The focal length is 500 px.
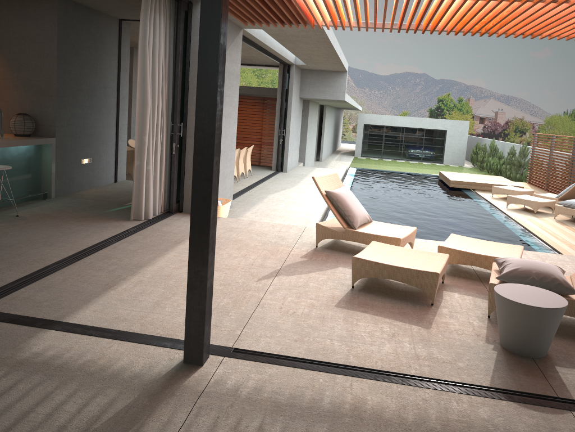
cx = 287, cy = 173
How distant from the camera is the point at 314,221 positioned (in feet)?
28.2

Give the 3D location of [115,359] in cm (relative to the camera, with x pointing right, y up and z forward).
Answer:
(-102, -110, 295)

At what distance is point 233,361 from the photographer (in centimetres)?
304

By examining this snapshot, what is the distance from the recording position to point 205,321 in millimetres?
2927

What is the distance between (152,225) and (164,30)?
2.59 metres

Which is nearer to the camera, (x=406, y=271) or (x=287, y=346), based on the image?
(x=287, y=346)

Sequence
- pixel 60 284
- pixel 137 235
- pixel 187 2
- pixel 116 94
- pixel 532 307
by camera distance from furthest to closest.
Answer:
1. pixel 116 94
2. pixel 187 2
3. pixel 137 235
4. pixel 60 284
5. pixel 532 307

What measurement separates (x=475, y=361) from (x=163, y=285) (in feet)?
8.28

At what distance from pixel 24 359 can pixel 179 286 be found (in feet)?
4.98

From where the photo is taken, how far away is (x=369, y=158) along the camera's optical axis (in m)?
31.6

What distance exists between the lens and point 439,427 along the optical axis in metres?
2.53

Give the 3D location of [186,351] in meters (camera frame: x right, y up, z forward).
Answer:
(-0.60, -1.05, 2.96)

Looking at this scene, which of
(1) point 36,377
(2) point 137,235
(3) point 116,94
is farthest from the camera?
(3) point 116,94

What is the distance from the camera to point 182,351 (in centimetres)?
311

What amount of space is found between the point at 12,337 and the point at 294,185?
383 inches

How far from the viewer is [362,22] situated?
703 centimetres

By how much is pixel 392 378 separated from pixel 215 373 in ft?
3.45

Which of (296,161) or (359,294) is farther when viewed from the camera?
(296,161)

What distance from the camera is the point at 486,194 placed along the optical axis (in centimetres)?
1367

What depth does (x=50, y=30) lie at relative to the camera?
7.19m

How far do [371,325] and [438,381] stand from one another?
0.84m

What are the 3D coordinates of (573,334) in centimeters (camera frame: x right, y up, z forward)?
(223, -124, 386)

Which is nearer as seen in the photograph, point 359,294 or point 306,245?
point 359,294
